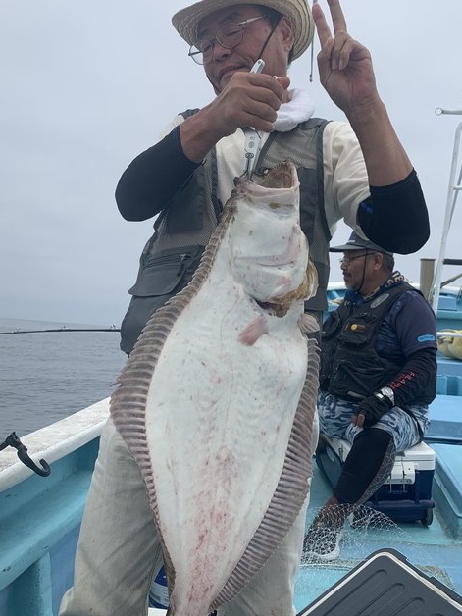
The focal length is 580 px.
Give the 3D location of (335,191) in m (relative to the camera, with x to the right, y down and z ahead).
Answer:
(0.35, -0.39, 1.95)

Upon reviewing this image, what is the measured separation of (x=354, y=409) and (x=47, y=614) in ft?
7.65

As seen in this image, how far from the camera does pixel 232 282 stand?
1.58 m

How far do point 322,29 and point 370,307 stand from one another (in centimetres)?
265

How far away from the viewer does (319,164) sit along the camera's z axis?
1.91m

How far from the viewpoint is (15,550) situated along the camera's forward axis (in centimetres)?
220

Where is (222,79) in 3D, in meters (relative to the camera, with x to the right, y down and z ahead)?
(-0.03, -0.77, 1.99)

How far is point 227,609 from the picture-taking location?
6.12 feet

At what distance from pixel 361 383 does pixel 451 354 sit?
14.7 ft

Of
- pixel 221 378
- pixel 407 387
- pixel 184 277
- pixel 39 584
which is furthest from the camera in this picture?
pixel 407 387

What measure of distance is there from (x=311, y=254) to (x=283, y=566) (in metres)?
1.00

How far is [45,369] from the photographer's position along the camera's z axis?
1418 cm

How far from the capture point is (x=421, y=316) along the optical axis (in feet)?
12.9

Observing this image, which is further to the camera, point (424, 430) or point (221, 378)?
point (424, 430)

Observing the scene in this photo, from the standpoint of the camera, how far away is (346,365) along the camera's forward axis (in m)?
4.10

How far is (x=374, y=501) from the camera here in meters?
3.71

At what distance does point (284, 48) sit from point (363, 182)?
60 cm

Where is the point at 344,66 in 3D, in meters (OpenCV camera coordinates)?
(0.32, -0.69, 1.65)

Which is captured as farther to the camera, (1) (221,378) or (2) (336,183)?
(2) (336,183)

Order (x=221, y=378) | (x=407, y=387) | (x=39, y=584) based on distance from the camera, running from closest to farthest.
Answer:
(x=221, y=378), (x=39, y=584), (x=407, y=387)

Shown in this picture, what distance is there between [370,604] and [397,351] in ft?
7.66

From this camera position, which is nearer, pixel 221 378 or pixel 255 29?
pixel 221 378

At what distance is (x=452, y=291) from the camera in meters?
11.9
